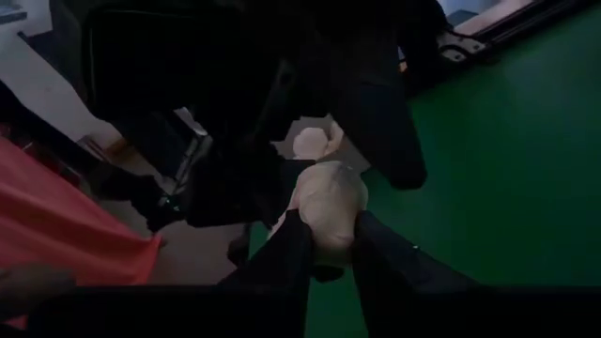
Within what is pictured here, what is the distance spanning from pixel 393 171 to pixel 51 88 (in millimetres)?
3001

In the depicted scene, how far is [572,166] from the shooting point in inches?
11.19

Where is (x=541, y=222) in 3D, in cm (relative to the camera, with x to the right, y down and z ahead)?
(20.7, 4.5, 26.3)

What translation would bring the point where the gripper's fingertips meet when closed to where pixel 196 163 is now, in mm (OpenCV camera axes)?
(-67, -22, 54)

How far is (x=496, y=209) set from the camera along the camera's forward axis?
0.293 meters

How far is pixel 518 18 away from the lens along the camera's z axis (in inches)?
19.31

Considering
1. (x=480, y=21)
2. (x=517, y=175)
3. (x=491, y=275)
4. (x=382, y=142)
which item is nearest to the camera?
(x=382, y=142)

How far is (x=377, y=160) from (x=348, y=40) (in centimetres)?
4.5

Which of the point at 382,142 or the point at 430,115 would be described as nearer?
the point at 382,142

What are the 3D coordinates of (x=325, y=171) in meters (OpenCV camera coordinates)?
(0.008, 0.000, 0.106)

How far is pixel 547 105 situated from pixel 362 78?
1.224 feet

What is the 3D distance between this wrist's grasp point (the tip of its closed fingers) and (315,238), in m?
0.015

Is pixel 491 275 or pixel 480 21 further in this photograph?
pixel 480 21

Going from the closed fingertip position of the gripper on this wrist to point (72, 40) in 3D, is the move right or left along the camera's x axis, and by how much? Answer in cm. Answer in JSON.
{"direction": "left", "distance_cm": 9.7}

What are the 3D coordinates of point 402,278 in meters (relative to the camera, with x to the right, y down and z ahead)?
(0.021, 0.023, 0.065)

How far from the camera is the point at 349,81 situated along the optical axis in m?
0.092

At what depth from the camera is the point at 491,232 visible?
0.279 metres

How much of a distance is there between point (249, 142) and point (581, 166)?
0.310 meters

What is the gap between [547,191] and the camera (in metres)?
0.280

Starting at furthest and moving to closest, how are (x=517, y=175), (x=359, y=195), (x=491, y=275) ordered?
(x=517, y=175) → (x=491, y=275) → (x=359, y=195)

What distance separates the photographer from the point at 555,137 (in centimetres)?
31.6

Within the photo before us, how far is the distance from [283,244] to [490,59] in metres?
0.534

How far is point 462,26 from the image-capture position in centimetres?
57.7

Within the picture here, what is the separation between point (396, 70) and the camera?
0.105m

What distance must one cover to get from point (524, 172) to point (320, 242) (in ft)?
0.996

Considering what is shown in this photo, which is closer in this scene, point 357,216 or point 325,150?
point 357,216

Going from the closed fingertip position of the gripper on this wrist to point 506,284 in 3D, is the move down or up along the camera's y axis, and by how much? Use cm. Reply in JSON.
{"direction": "down", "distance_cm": 7.3}
